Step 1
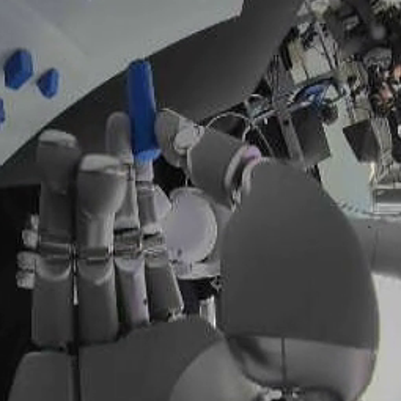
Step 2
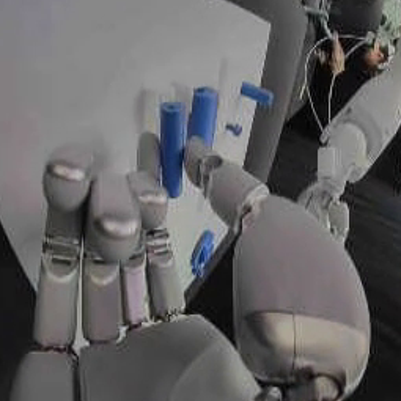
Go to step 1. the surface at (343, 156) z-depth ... 291.9 cm
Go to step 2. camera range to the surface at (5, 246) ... 9.3 cm
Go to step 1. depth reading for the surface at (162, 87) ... 31.2 cm
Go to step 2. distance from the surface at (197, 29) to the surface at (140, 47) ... 6.8 cm
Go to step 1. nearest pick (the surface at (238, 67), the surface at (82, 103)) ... the surface at (82, 103)
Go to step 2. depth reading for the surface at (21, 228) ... 9.8 cm
